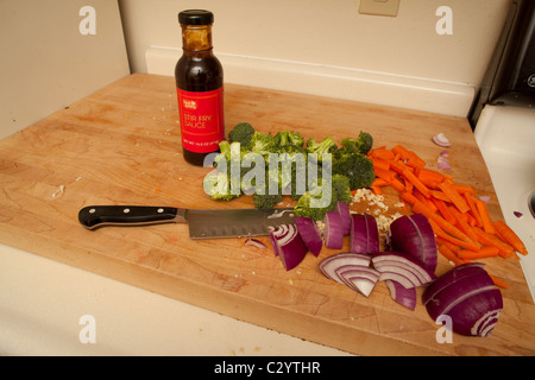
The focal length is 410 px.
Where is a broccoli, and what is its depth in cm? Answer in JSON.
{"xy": [316, 203], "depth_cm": 52.3}
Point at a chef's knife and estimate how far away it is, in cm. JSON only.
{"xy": [190, 217], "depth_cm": 52.9}
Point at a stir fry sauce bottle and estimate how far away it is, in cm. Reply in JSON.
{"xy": [199, 88], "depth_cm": 55.2}
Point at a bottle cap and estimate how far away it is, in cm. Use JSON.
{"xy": [195, 17], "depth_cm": 49.0}
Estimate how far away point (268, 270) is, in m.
0.489
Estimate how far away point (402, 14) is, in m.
0.734
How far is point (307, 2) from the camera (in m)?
0.770
